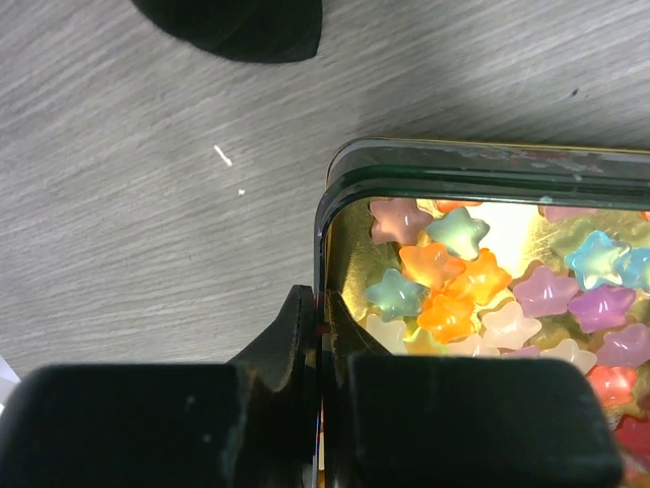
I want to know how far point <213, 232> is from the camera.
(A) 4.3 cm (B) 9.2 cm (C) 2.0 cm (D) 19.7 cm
D
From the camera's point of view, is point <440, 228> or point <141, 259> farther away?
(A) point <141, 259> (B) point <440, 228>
A
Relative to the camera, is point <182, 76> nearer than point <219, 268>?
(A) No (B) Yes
B
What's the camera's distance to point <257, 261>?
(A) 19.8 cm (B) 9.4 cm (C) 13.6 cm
A
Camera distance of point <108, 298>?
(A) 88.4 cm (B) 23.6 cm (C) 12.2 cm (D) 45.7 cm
B
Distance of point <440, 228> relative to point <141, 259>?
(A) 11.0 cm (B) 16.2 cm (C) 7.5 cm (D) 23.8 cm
B
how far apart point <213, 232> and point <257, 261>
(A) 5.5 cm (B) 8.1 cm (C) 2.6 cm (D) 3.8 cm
C
